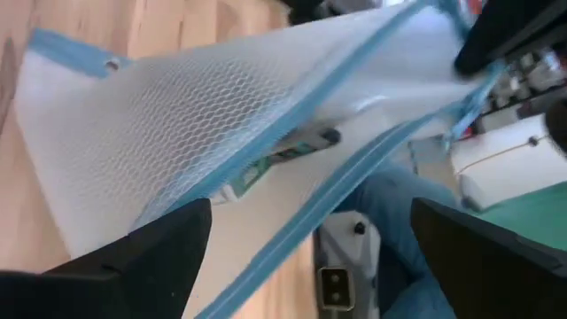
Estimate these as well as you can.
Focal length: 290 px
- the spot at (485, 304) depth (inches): 3
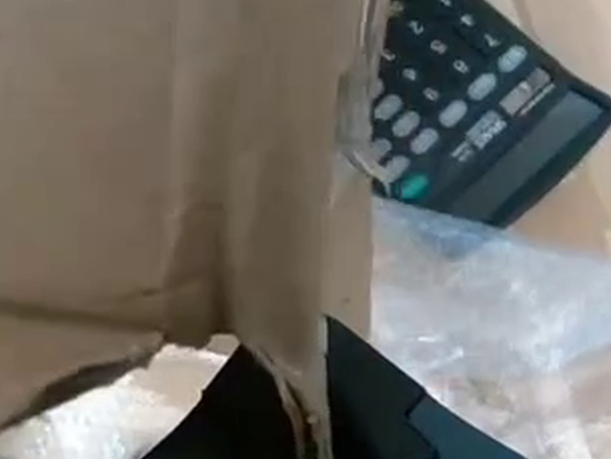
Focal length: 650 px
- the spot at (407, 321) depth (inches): 16
